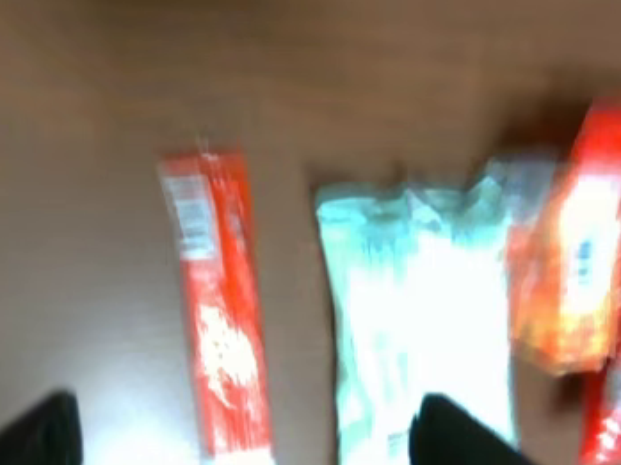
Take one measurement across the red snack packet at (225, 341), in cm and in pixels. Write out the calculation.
Actual size ≈ 2.9 cm
Endpoints: (193, 346), (260, 337)
Apparent size = √((260 - 193)² + (346 - 337)²) = 68 px
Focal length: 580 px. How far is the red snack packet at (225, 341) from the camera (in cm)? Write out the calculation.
Distance from the camera = focal length · actual size / apparent size = 580 · 2.9 / 68 = 24.7 cm
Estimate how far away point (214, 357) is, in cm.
25.0
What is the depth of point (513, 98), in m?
0.267
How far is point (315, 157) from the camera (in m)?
0.251
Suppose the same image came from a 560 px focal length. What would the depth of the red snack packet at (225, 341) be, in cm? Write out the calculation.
Distance from the camera = focal length · actual size / apparent size = 560 · 2.9 / 68 = 23.9 cm
